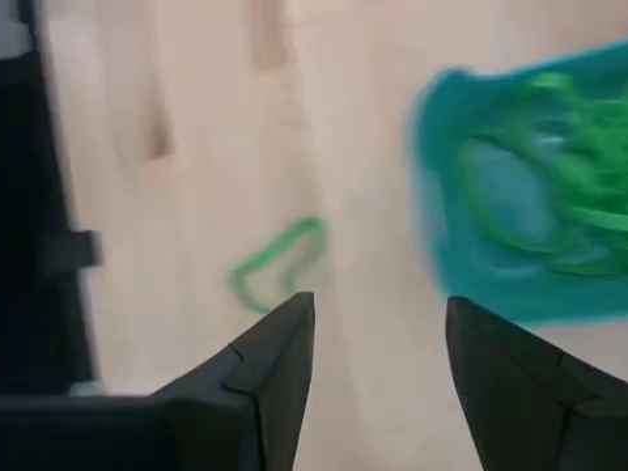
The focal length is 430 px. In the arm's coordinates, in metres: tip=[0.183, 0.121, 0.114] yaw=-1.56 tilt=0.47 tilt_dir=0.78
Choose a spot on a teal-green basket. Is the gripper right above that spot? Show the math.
Teal-green basket: at (605, 223)
Spot straight below the gripper: (444, 267)
Offset right in the image: about 0.070 m
Offset up in the image: about 0.022 m
Image right, in the arm's axes = (cos(yaw), sin(yaw)) = (cos(-1.56), sin(-1.56)) = (0.011, -1.000)
Image up, in the arm's axes = (-sin(yaw), cos(yaw)) = (1.000, 0.011)
Move = offset right * image right + offset up * image up = 0.070 * (0.011, -1.000) + 0.022 * (1.000, 0.011) = (0.023, -0.070) m
Goal = tip + move = (0.183, 0.121) + (0.023, -0.070) = (0.206, 0.051) m
Distance to move = sqrt(0.023^2 + (-0.070)^2) = 0.074 m
Lined up (within 0.02 m)? 0.074 >= 0.02, so no
